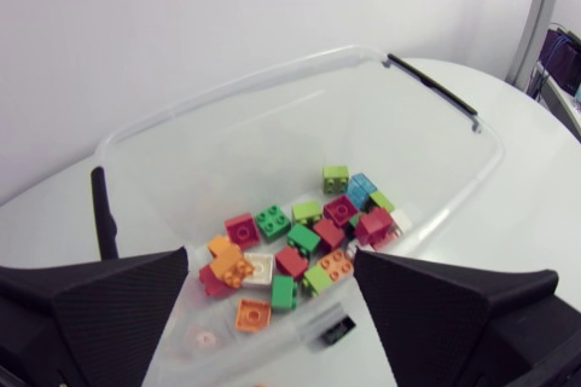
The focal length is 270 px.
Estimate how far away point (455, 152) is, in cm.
20.3
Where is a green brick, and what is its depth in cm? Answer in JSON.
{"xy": [272, 221], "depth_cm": 31.1}
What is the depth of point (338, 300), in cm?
11.3
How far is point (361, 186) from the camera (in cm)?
31.7
